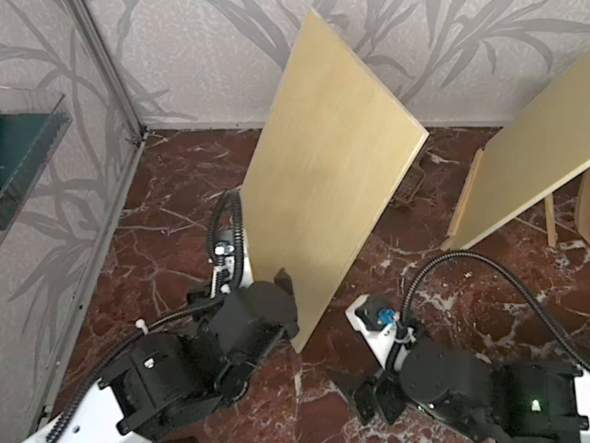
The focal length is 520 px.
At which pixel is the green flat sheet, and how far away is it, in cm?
(10, 148), 77.6 cm
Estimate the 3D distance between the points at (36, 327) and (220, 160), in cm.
46.7
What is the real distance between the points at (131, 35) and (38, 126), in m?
0.415
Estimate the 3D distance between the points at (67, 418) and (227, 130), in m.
0.851
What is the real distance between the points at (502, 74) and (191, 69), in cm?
68.7
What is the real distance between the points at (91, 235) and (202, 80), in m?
0.403
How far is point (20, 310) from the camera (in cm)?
86.7
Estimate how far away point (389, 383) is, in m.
0.587
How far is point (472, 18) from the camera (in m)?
1.060
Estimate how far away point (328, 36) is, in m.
0.722
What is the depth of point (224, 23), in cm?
106.0
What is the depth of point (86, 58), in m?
1.064
